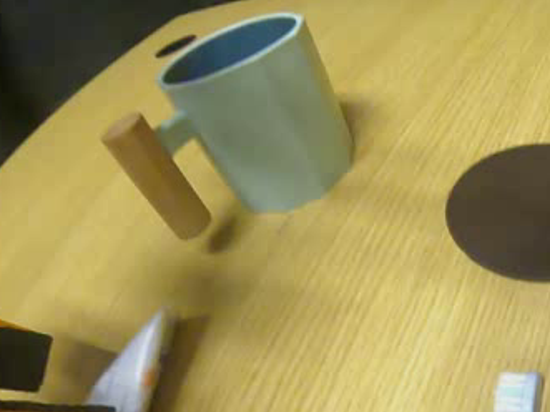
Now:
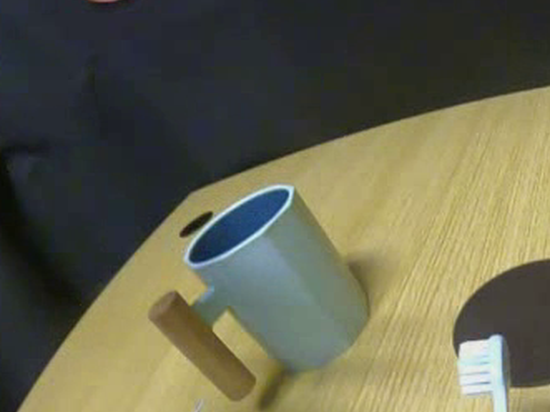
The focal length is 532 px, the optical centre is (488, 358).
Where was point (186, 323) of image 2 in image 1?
[145, 149]
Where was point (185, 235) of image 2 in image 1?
[163, 54]
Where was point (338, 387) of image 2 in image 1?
[304, 236]
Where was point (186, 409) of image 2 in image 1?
[127, 243]
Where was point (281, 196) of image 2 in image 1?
[283, 26]
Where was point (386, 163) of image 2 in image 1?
[402, 11]
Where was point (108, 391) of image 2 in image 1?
[47, 219]
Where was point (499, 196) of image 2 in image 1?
[524, 68]
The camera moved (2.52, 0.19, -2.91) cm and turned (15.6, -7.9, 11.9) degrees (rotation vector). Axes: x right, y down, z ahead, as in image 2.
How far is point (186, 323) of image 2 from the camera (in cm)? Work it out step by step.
Same point in image 1: (145, 149)
Lens distortion: too large to triangulate
Estimated depth ≈ 23.4 cm
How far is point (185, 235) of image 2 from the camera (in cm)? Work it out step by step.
Same point in image 1: (163, 54)
Lens distortion: too large to triangulate
Estimated depth ≈ 59.9 cm
